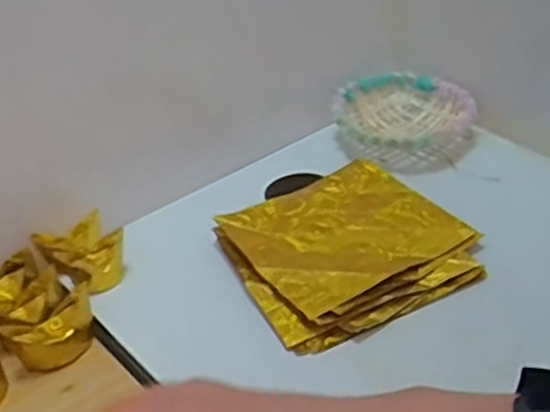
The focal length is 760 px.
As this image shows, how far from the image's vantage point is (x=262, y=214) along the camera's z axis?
607 mm

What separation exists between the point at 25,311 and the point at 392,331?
257 millimetres

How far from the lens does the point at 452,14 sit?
624 millimetres

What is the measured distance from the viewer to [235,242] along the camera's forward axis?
56.6 centimetres

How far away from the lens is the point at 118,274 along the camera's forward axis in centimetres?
56.9

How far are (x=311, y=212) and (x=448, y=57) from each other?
21.7 centimetres

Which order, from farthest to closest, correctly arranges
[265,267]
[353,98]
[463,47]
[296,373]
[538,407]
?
[353,98] > [463,47] > [265,267] > [296,373] > [538,407]

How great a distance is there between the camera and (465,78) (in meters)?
0.685

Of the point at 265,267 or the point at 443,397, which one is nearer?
the point at 443,397

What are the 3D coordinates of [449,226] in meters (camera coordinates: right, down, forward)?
(0.130, 0.015, 0.558)

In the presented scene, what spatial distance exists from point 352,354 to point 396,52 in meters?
0.364

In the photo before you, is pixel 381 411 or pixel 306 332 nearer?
pixel 381 411

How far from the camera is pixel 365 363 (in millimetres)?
487

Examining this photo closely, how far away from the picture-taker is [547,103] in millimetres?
564

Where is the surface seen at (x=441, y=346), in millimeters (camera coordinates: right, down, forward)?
(111, 93, 492)

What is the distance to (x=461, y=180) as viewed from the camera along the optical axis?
0.636m

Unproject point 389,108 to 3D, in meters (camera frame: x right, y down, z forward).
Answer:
(0.109, -0.093, 0.723)

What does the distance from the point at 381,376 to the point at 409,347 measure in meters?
0.027

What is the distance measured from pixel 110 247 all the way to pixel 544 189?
341mm

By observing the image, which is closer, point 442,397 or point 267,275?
point 442,397

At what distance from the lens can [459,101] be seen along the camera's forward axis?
2.268 feet

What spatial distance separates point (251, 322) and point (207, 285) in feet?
0.197

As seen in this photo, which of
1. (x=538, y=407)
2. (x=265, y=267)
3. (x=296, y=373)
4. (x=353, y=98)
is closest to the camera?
(x=538, y=407)
